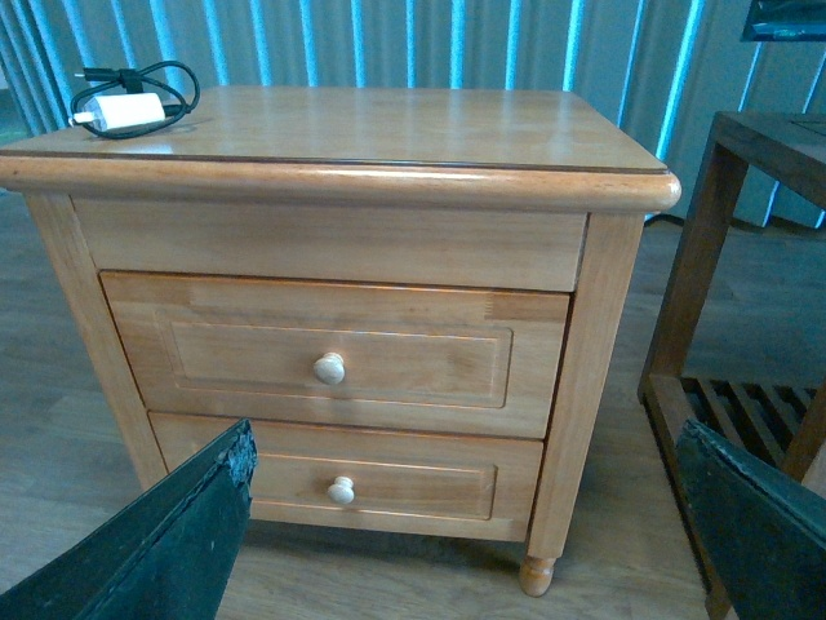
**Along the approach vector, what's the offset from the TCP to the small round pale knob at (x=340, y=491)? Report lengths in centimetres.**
About 27.5 cm.

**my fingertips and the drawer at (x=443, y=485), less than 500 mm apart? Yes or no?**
yes

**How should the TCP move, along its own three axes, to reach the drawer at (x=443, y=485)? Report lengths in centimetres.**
Shift 2.0 cm to the right, 32.9 cm down and 28.1 cm forward.

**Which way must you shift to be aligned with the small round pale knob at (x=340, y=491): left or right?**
Going by the photo, left.

